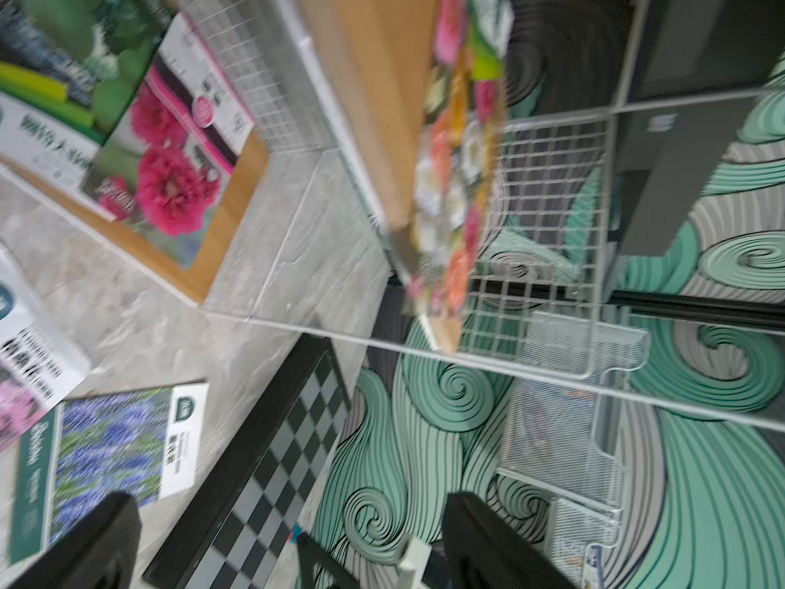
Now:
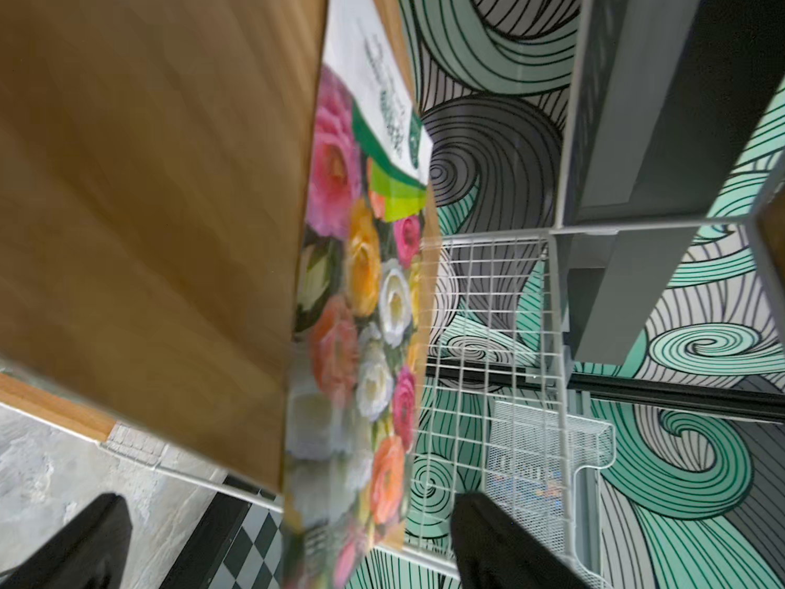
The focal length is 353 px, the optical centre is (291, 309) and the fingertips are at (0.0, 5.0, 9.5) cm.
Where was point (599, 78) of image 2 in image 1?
out of view
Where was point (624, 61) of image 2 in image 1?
out of view
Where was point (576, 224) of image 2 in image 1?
[639, 101]
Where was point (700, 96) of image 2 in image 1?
out of view
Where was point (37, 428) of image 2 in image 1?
[155, 286]
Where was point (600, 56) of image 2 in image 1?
out of view
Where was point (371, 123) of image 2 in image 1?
out of view
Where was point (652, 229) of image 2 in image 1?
[712, 101]
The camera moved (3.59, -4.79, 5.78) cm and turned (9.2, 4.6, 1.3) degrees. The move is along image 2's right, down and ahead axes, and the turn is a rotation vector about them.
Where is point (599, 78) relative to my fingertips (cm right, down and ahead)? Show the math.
Same point in image 1: out of view, so can't triangulate
Depth ≈ 16.9 cm
Right of the camera ≈ 14.8 cm
Down from the camera ≈ -10.4 cm
Offset = (right, down, depth) − fingertips = (14.8, -10.4, 16.9) − (0.0, 5.0, 9.5) = (14.8, -15.4, 7.4) cm
Between the fingers? no
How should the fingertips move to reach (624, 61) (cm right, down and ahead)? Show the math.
Same point in image 1: out of view, so can't triangulate
Depth ≈ 15.9 cm
Right of the camera ≈ 15.1 cm
Down from the camera ≈ -10.5 cm
Offset = (right, down, depth) − fingertips = (15.1, -10.5, 15.9) − (0.0, 5.0, 9.5) = (15.1, -15.5, 6.4) cm
Between the fingers? no
